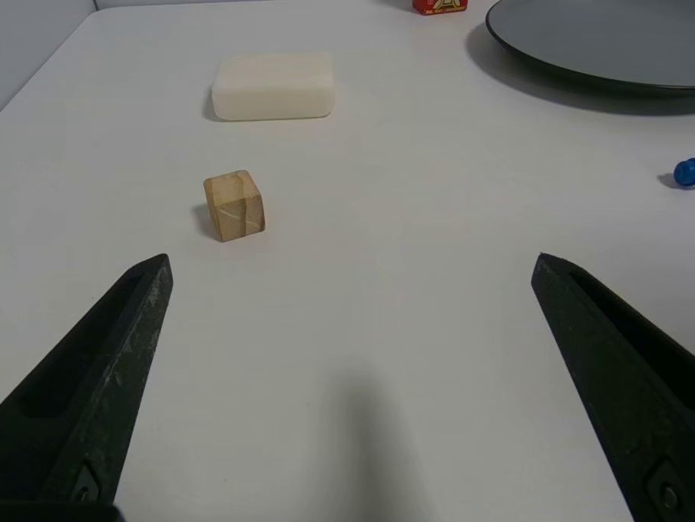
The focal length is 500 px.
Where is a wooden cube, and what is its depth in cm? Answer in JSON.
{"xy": [235, 201], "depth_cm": 25.2}
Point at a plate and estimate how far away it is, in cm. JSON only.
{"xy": [651, 44], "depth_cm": 40.2}
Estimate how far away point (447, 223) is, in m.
0.269
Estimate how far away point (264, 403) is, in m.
0.200
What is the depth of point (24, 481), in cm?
6.3
